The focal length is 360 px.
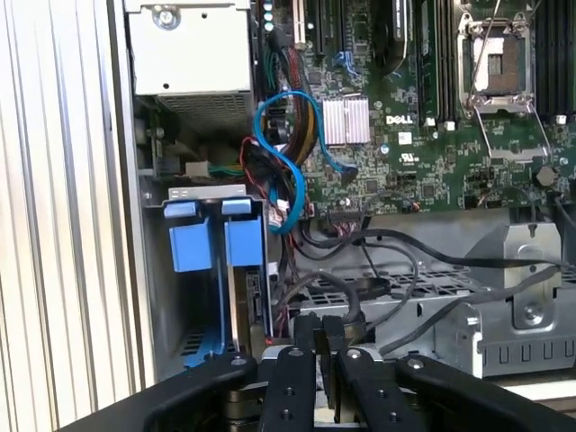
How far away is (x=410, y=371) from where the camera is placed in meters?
0.102

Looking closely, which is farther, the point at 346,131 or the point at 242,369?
the point at 346,131

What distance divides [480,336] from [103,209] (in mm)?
342

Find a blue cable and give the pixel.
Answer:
(288,162)

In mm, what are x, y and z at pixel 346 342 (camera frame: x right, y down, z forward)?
(21, 46, 133)

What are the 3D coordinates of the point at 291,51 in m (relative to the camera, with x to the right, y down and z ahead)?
(0.002, -0.127, 0.267)

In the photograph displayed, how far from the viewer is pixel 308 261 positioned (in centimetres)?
35.8

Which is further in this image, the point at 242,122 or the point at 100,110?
the point at 100,110

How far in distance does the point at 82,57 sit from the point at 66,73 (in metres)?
0.022

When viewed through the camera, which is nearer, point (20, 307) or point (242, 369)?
point (242, 369)

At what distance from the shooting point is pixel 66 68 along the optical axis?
342mm

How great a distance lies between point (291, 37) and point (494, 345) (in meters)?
0.319

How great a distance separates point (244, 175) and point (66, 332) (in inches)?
10.04

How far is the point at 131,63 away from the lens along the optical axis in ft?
0.620

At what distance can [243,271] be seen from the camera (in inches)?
8.42

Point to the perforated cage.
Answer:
(396, 292)

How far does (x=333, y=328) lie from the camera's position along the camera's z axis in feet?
0.476

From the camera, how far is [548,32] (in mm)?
349

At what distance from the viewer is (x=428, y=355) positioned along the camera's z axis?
0.276 meters
